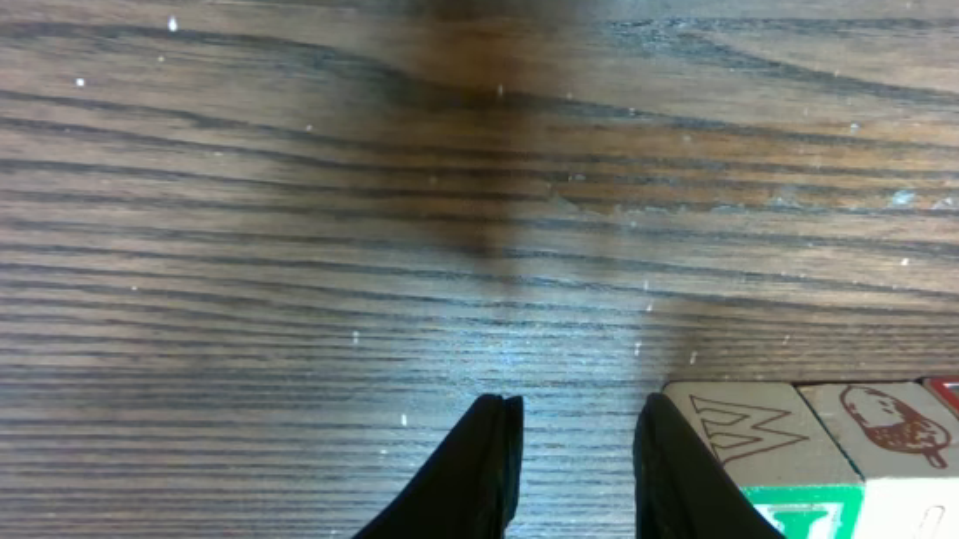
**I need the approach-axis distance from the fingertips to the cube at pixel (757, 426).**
Around 13 mm forward.

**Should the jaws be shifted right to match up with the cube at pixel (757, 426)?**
Yes.

